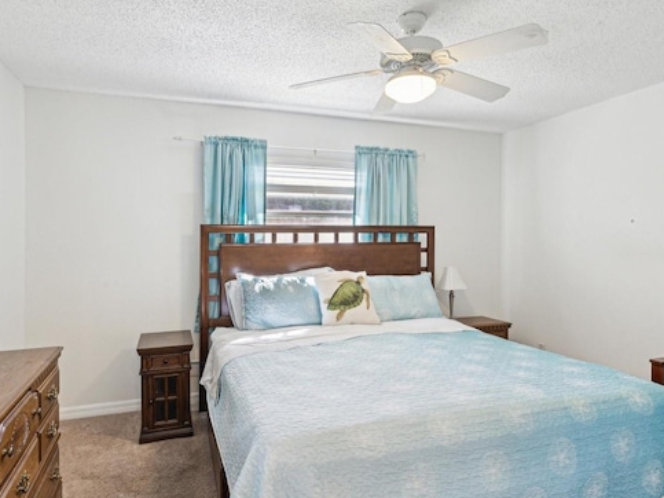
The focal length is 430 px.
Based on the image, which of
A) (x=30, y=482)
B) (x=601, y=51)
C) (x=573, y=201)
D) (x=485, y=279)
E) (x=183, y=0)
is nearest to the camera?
(x=30, y=482)

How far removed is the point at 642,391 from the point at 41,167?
13.2 ft

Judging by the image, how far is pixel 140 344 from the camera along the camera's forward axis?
122 inches

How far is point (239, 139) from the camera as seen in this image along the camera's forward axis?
367cm

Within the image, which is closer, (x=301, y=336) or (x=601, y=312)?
(x=301, y=336)

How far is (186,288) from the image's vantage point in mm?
3614

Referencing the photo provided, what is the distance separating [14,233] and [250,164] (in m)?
1.83

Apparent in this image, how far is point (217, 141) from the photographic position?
360cm

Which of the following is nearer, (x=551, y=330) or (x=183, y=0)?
(x=183, y=0)

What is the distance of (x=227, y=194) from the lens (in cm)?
362

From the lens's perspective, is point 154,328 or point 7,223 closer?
point 7,223

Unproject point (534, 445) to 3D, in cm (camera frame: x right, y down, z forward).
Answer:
(79, 77, 175)

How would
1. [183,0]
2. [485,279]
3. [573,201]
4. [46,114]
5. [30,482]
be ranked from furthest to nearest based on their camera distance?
[485,279], [573,201], [46,114], [183,0], [30,482]

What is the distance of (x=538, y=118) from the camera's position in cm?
425

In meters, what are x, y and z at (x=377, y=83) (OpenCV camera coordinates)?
(0.33, -1.22, 3.20)

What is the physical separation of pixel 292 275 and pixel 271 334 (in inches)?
24.9

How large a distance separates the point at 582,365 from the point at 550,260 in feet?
6.82

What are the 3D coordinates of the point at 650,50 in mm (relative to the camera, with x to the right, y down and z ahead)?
(1923, -1204, 2709)

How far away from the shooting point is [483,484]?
165 cm

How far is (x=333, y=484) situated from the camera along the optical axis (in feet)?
4.86

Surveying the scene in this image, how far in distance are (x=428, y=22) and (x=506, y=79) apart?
1.15m

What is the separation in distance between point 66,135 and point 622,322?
15.3 ft

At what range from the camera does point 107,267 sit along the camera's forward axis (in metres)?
3.41
